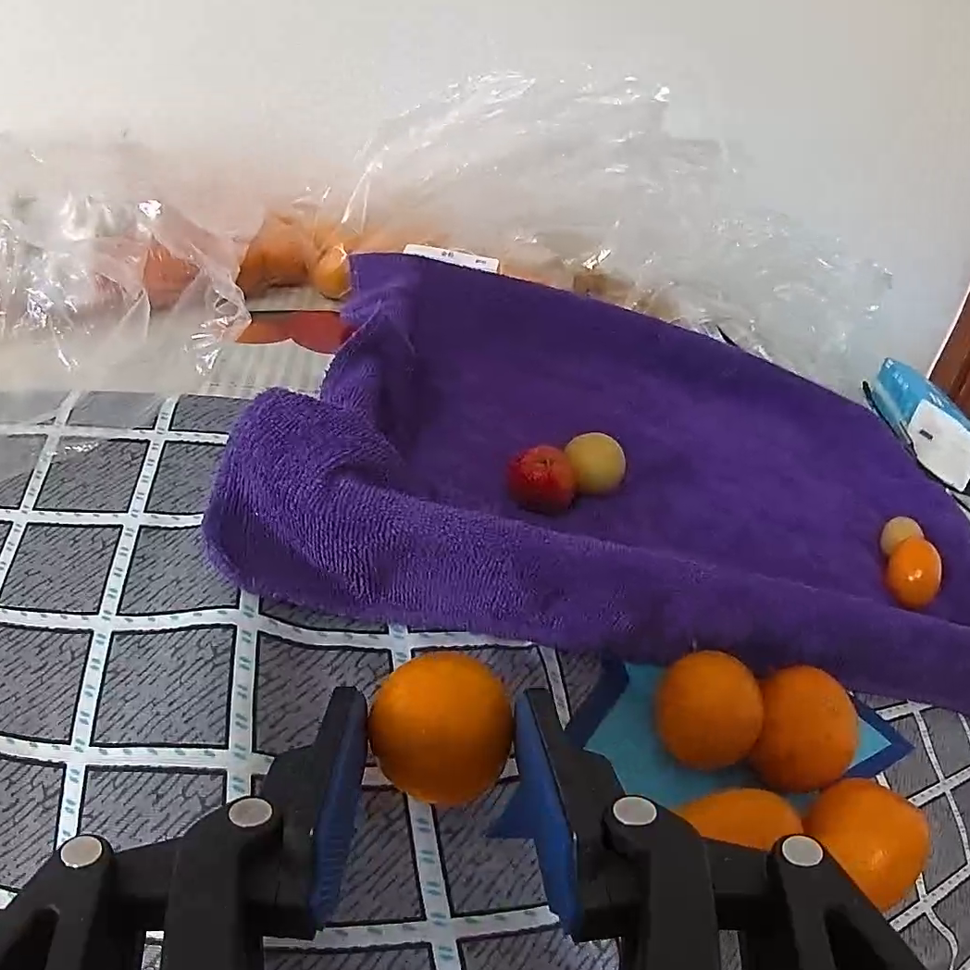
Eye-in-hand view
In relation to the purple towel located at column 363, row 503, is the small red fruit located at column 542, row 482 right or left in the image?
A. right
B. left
A

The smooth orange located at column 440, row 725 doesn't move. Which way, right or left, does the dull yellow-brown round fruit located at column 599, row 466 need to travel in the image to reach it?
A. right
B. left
B

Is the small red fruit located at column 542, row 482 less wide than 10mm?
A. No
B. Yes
A

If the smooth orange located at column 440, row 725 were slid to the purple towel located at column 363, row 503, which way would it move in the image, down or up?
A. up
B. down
A

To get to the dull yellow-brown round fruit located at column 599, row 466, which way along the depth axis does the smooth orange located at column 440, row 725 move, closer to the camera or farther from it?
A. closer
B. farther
B

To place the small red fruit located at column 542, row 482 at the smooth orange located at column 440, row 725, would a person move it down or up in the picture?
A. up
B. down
B

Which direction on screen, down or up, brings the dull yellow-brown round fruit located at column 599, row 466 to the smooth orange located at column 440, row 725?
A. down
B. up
A

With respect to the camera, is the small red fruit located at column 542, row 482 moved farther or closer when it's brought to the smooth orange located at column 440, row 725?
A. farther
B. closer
B

